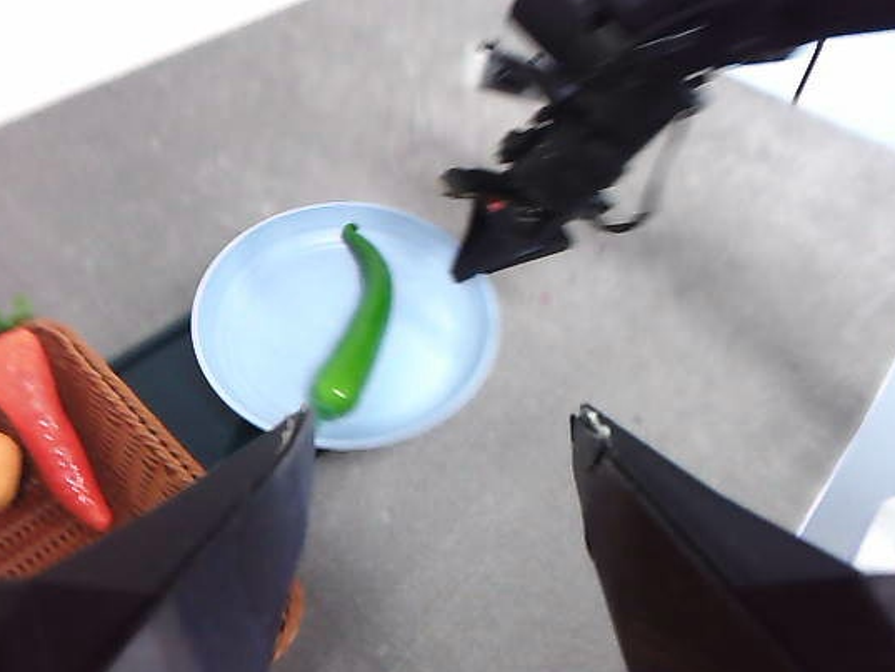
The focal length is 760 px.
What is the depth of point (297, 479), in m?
0.119
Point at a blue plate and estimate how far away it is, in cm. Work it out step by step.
Position in the image: (275, 302)
Opposite edges: (204, 278), (487, 370)
Size in the image = √((487 − 204)² + (370 − 278)²) = 298 px
Actual size ≈ 23.2 cm
Depth = focal length × actual size ÷ size in the image = 760 × 23.2 ÷ 298 = 59.2 cm
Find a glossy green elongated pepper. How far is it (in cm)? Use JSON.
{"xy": [342, 377], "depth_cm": 53.8}
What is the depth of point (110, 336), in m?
0.588
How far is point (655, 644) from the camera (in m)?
0.098
